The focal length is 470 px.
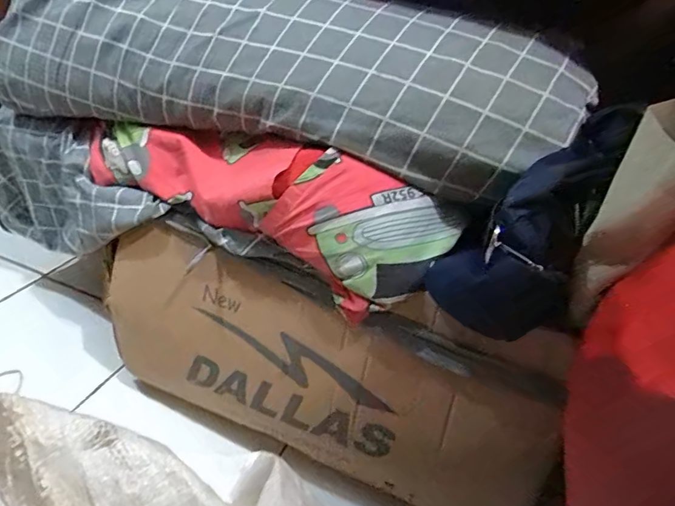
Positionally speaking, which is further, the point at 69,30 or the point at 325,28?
the point at 69,30

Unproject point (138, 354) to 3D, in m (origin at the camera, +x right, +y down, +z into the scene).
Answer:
(-0.287, 0.145, 0.677)

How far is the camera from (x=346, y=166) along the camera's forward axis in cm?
48.8

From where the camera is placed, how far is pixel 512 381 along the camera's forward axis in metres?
0.454

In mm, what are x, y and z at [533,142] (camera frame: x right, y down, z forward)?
(186, -105, 448)

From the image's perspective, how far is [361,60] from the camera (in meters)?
0.490

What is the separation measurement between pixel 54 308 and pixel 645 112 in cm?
92.4

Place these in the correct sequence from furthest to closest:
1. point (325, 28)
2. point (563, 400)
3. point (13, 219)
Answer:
point (13, 219) → point (325, 28) → point (563, 400)

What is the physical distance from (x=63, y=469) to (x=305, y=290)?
28.6 cm

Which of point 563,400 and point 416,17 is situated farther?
point 416,17

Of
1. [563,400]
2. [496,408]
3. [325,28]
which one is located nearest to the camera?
[563,400]

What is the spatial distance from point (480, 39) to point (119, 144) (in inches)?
18.88

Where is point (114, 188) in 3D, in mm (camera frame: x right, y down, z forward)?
(-305, -88, 644)

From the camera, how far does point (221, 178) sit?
0.557m

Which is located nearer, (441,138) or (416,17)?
(441,138)

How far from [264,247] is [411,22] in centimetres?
29.7

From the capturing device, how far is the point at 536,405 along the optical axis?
0.449 m

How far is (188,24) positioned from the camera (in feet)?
1.892

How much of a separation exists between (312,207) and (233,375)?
26.1cm

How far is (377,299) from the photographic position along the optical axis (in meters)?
0.479

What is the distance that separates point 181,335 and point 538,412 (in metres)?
0.441

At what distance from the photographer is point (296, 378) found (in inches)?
22.37

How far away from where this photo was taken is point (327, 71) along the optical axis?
0.497 meters
